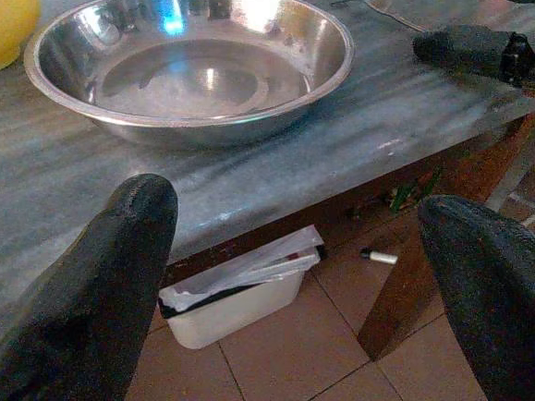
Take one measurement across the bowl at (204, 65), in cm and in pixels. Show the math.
Physical size ≈ 15.4 cm
Endpoints: (27, 74), (352, 59)
Size in the image = sqrt((352 - 27)^2 + (74 - 59)^2) = 325 px
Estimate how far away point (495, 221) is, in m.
0.075
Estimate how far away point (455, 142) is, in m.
0.214
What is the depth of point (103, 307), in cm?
6.1
